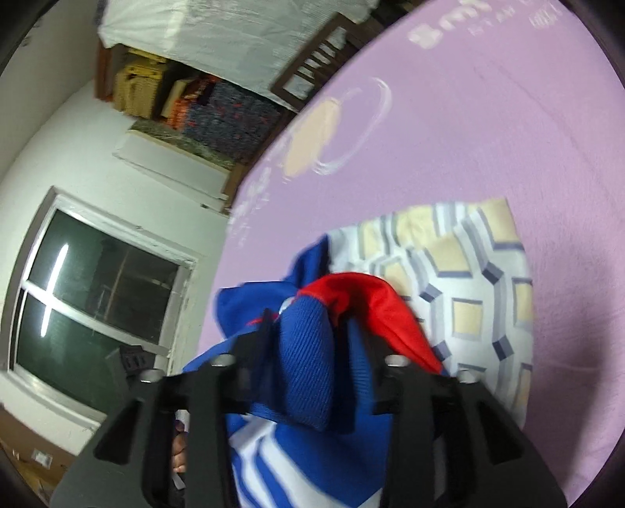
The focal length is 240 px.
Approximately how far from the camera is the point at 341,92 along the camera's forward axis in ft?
1.054

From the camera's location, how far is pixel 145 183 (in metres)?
1.120

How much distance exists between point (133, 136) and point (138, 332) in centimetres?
118.3

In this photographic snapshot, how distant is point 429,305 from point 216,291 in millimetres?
516

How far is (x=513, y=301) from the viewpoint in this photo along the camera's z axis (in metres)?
0.071

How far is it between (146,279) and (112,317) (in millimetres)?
311

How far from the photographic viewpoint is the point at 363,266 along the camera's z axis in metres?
0.153

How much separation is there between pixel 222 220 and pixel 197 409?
1.435 meters

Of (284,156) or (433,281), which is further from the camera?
(284,156)

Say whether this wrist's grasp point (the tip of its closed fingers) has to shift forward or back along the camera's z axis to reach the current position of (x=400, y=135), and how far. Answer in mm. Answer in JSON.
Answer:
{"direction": "forward", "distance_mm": 56}

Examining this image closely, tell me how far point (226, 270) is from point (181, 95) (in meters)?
1.273

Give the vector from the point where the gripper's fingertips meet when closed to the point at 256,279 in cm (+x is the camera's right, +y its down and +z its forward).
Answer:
(-7.8, -0.4, 21.1)

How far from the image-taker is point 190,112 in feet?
3.635

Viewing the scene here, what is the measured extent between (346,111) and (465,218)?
0.258 m

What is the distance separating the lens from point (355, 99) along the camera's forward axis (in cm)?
27.8

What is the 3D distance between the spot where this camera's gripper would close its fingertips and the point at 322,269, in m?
0.061

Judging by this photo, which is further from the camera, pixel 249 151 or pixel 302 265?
pixel 249 151

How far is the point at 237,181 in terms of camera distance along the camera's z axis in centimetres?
141.5

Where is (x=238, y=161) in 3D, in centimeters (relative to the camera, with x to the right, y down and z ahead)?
(-46.4, -61.8, 143.3)

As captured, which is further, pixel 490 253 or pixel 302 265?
pixel 302 265

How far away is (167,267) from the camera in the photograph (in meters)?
1.221

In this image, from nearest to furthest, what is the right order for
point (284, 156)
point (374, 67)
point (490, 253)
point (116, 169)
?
point (490, 253) < point (374, 67) < point (284, 156) < point (116, 169)

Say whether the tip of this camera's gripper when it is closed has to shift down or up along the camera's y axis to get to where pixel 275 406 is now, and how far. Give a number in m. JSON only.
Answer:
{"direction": "down", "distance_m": 0.022}

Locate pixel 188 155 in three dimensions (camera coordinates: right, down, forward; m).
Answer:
(-0.758, -0.627, 1.271)

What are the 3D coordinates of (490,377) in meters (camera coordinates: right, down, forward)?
(0.071, 0.047, 0.067)

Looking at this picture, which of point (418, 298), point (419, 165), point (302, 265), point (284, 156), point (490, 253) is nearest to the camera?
point (490, 253)

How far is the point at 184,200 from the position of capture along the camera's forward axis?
49.35 inches
